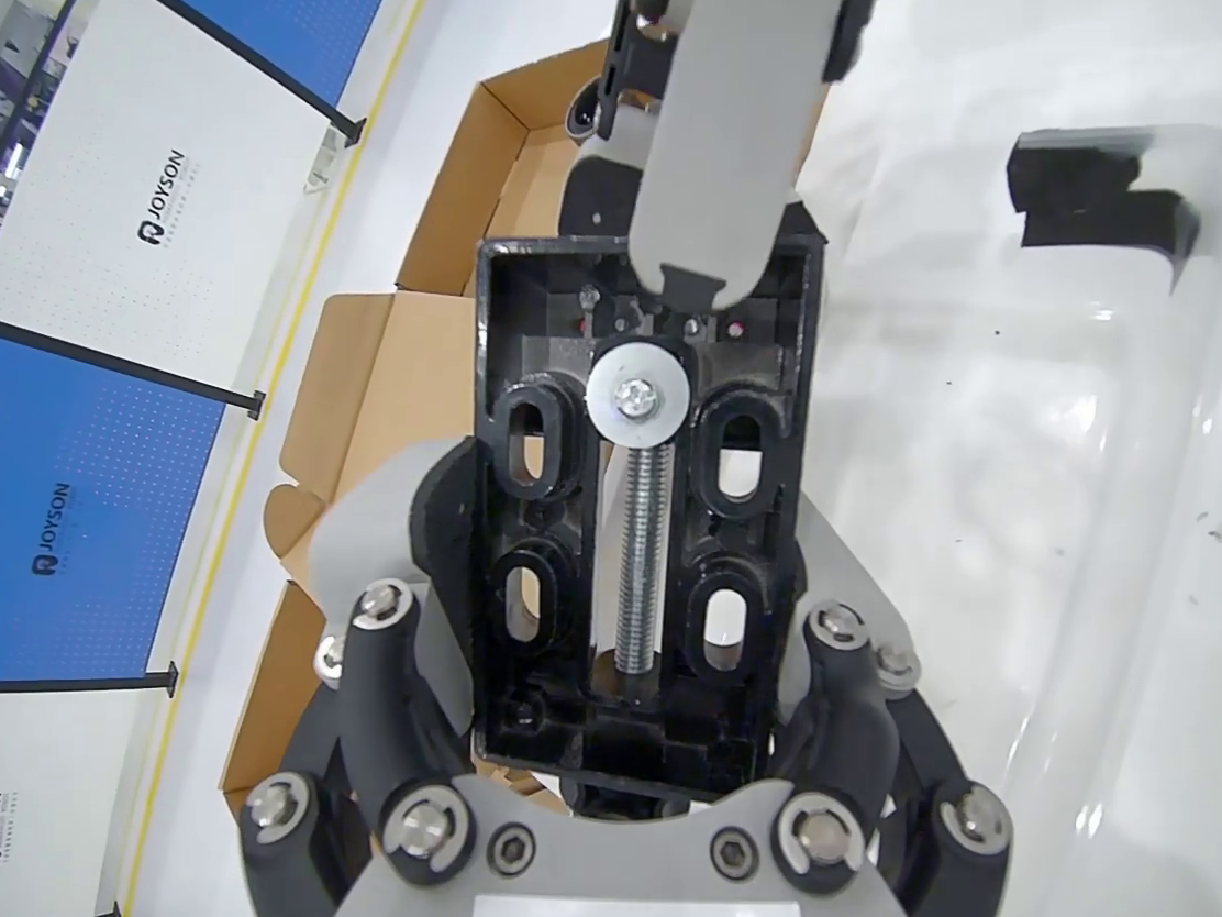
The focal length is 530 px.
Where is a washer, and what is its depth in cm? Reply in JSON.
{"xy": [636, 400], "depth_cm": 9.6}
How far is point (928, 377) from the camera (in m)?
0.262
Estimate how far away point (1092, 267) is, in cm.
23.0
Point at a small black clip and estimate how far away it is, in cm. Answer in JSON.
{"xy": [1098, 201], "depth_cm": 17.7}
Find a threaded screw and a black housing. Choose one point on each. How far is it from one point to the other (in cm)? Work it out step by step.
Threaded screw: pixel (636, 553), depth ~ 10.1 cm
Black housing: pixel (532, 509), depth ~ 10.6 cm
Offset across the image ~ 2.2 cm
Depth offset = 10.6 - 10.1 = 0.5 cm
Straight-line distance = sqrt(offset across the image**2 + depth offset**2) = sqrt(2.2**2 + 0.5**2) = 2.3 cm
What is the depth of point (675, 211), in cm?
8.3
